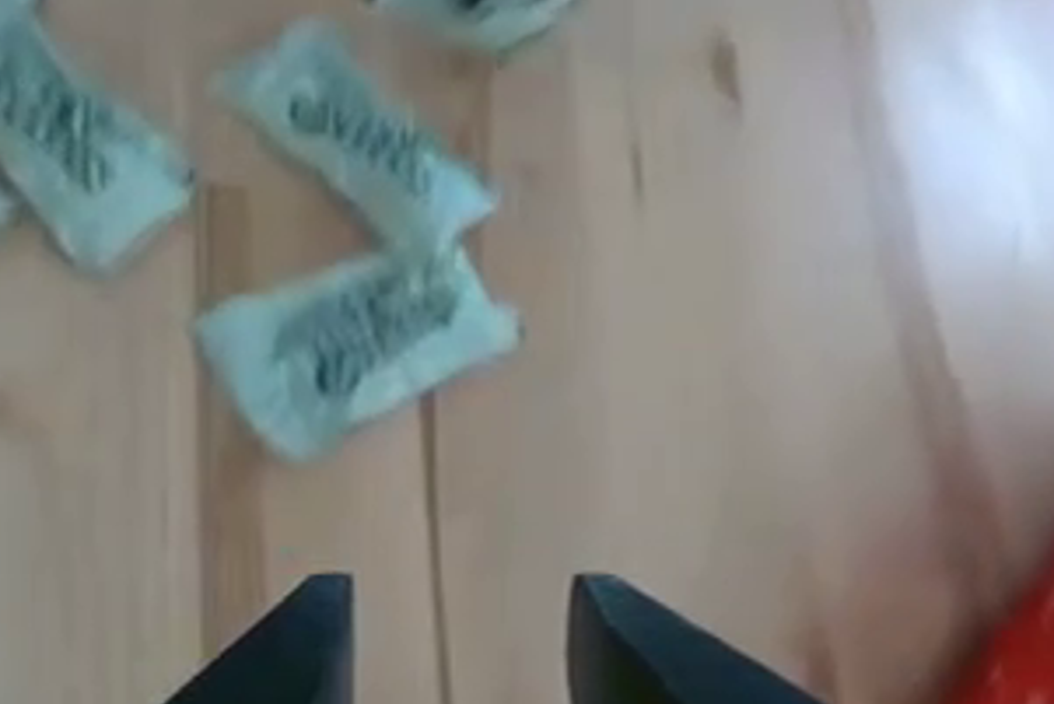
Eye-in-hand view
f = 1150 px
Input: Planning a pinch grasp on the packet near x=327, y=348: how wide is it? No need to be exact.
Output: 3 centimeters
